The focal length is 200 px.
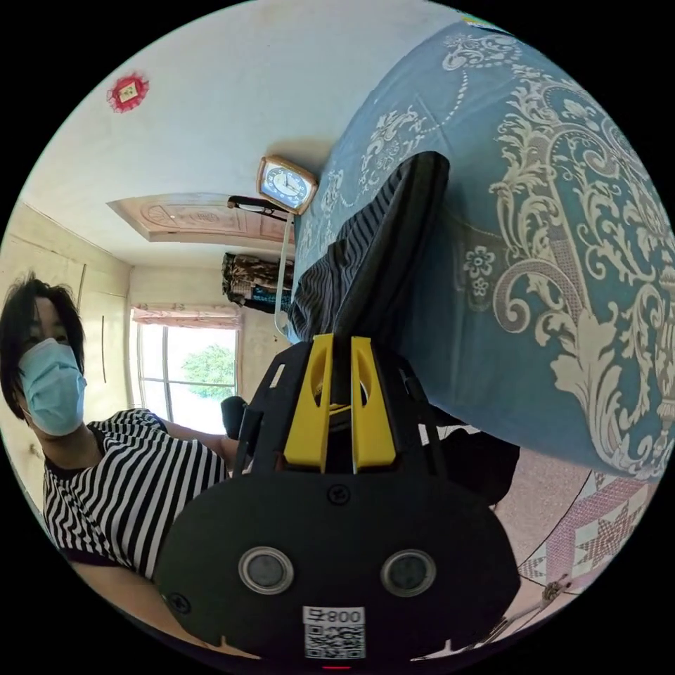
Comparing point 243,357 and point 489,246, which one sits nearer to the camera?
point 489,246

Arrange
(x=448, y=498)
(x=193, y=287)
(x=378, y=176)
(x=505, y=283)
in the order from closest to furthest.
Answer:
1. (x=448, y=498)
2. (x=505, y=283)
3. (x=378, y=176)
4. (x=193, y=287)

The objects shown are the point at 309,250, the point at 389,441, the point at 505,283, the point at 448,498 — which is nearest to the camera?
the point at 448,498

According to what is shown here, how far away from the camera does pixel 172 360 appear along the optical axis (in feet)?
10.080

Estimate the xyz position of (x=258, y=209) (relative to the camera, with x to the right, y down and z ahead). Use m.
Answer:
(-0.675, -1.094, 1.322)

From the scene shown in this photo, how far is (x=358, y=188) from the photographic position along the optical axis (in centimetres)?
48.7

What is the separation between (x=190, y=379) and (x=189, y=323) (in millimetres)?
1170

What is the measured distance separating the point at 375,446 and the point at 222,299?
3.801 m

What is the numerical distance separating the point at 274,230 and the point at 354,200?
185.1 cm

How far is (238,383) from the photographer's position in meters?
3.442

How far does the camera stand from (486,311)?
0.169m

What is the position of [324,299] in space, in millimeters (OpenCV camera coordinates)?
(-51, -136, 602)

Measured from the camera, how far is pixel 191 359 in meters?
3.212

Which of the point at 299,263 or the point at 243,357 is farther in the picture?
the point at 243,357

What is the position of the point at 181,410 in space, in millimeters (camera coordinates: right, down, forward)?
(-3365, 1427, 3222)

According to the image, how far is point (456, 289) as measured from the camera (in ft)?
0.655

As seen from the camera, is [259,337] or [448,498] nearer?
[448,498]

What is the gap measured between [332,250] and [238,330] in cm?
339.7

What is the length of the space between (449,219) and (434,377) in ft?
0.654

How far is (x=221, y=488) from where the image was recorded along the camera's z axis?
0.043 metres

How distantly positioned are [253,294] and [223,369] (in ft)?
5.730

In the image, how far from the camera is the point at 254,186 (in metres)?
1.062

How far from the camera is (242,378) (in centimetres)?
346.5
